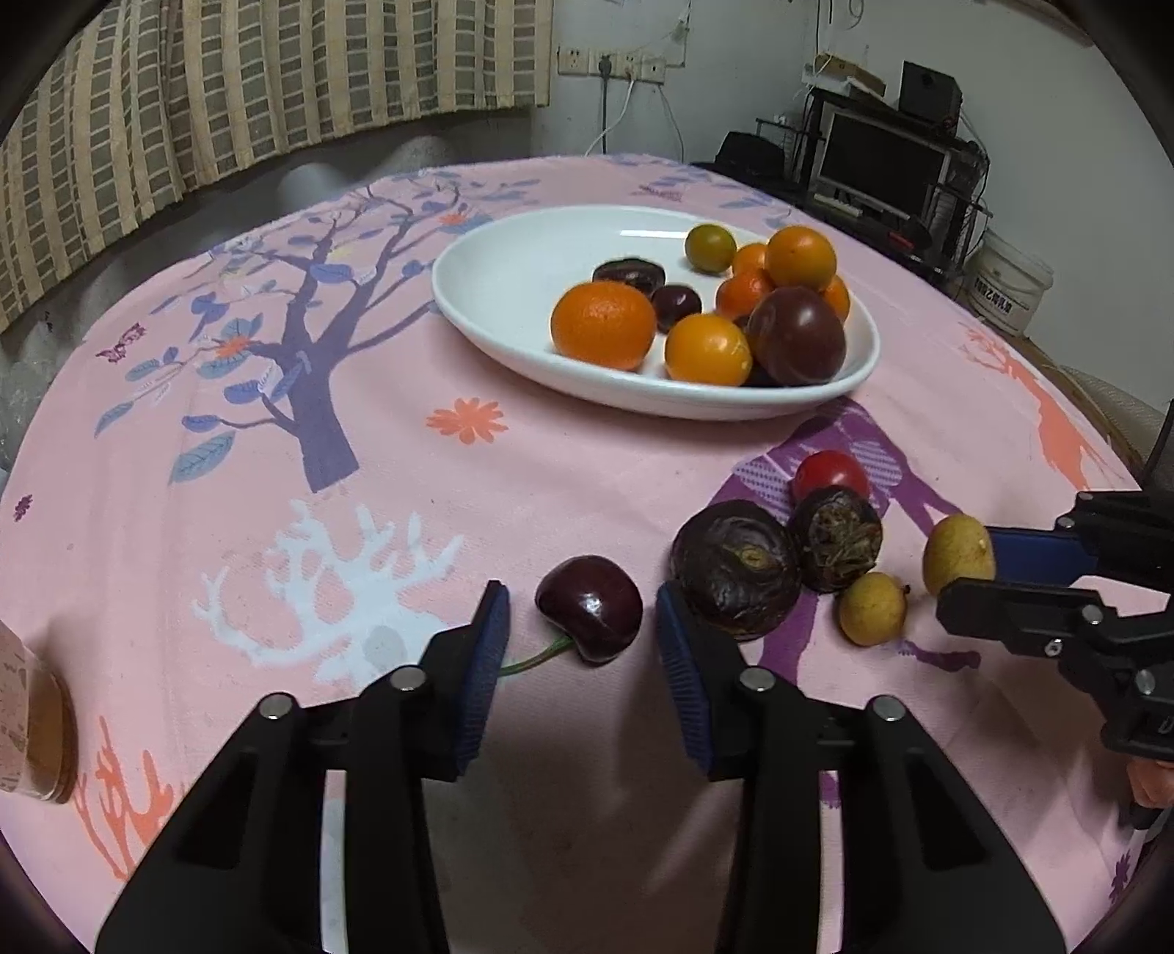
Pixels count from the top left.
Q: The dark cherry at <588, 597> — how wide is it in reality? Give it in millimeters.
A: About 28 mm.
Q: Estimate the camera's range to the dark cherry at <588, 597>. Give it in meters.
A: It's roughly 0.114 m from the lens.
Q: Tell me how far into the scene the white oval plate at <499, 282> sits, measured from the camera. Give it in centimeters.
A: It's 25.3 cm away.
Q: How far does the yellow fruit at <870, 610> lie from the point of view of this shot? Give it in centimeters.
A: 11.4 cm.
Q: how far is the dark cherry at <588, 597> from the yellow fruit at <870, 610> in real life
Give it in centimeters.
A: Roughly 8.7 cm.
